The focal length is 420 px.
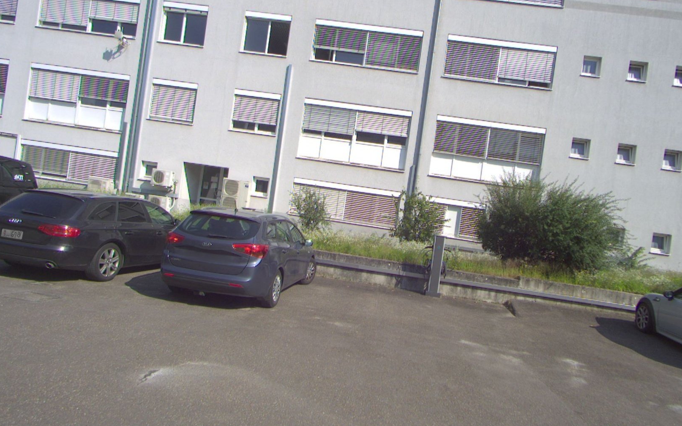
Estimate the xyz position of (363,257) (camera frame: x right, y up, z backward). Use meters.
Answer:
(0.60, -1.13, -10.85)

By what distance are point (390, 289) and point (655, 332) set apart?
224 inches

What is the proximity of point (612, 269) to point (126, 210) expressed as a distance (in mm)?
11627

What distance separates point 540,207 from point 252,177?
10656 mm

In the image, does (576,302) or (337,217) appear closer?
(576,302)

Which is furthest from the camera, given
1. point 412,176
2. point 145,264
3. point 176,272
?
point 412,176

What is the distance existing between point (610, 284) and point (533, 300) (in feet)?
7.06

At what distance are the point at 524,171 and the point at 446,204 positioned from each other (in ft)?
10.6

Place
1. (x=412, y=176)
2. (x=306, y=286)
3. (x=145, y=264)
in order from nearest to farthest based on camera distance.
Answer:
1. (x=145, y=264)
2. (x=306, y=286)
3. (x=412, y=176)

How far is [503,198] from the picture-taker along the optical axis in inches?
472

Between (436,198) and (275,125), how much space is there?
694 cm

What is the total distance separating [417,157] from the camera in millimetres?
16212

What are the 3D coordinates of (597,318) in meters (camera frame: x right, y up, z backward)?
(5.89, -2.34, -9.25)

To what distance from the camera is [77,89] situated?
17.8 metres

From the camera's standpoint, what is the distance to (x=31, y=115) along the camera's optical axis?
59.4ft

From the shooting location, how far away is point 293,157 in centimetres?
1669

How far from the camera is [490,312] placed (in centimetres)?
908

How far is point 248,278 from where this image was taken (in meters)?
6.12

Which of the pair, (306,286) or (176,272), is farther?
(306,286)

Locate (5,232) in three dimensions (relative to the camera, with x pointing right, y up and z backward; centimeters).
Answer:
(-508, -29, -654)

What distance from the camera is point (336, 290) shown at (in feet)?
30.3

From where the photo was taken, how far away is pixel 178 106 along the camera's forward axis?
1739 centimetres

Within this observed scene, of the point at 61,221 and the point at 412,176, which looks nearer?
the point at 61,221
